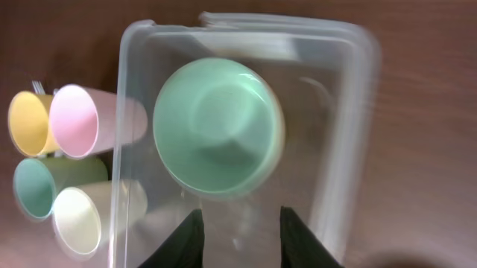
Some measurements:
From the wrist camera's view, on which side of the gripper, right or left, could another object sit while sharing the pink cup at 83,105's side? left
Suppose the yellow cup at 28,111 and a cup placed at the exact middle of the image trade positions. Which way does the yellow cup at 28,111 travel, right or left? right
If someone said the camera shows the yellow cup at 28,111 on the gripper's left, would you disagree or agree? agree
